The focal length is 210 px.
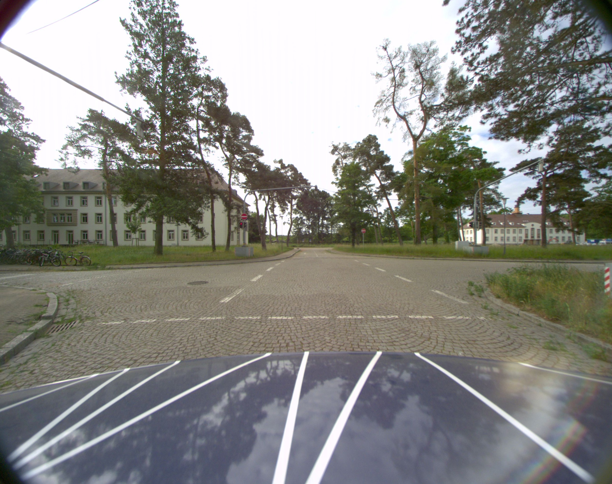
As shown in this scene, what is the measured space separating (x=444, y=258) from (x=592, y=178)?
21.7 meters

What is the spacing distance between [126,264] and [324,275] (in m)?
14.3

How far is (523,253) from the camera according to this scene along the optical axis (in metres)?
19.8

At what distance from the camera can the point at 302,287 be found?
7.94 metres

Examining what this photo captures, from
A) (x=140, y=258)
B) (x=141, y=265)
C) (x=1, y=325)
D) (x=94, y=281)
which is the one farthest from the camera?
(x=140, y=258)

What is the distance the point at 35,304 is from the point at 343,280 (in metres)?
9.66

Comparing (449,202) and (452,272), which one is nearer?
(452,272)

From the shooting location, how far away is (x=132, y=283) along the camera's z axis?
9.09 m

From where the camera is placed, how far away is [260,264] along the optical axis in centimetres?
1650

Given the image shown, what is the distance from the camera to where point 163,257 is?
56.5ft

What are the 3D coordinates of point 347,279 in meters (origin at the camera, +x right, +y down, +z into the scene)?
(1.77, 1.56, 9.51)

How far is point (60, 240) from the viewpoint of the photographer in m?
44.0

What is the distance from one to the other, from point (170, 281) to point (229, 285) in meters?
3.10

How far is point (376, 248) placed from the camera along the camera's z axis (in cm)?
2780

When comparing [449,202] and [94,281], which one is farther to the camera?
[449,202]

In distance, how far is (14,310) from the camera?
5421mm

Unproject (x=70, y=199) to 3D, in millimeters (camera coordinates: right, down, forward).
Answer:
(-48730, -9145, 44245)

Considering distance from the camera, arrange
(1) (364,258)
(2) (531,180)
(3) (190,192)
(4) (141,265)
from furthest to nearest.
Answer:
(2) (531,180) > (1) (364,258) > (3) (190,192) > (4) (141,265)

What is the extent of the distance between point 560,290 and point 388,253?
2029cm

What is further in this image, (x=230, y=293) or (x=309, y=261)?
(x=309, y=261)

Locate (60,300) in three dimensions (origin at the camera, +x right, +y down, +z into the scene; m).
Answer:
(-7.95, 1.80, 6.92)

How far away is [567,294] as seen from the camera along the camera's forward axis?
5.04 m

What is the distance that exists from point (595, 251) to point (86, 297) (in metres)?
33.7
